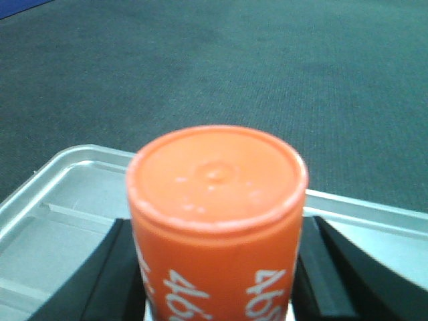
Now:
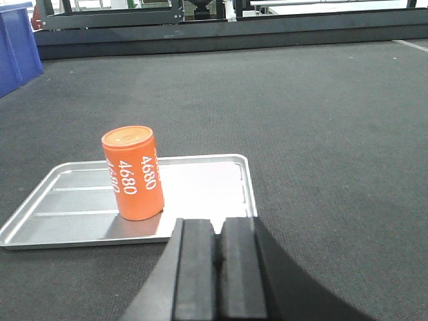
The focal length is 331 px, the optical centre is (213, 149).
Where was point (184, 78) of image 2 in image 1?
[302, 18]
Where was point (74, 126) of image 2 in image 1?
[127, 66]
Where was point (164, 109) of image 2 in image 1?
[272, 64]
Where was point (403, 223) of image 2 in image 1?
out of view
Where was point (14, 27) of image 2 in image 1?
out of view
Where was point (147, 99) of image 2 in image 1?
[244, 41]
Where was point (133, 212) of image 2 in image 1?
out of view
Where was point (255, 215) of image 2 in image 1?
out of view
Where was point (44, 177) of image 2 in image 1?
[43, 164]
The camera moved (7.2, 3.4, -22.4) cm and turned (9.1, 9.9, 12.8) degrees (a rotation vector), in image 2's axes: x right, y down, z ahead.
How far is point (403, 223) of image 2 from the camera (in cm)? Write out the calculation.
In image 1: out of view, so can't triangulate
Depth ≈ 30.4 cm
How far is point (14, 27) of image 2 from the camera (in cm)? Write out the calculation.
In image 1: out of view, so can't triangulate
Depth ≈ 74.2 cm
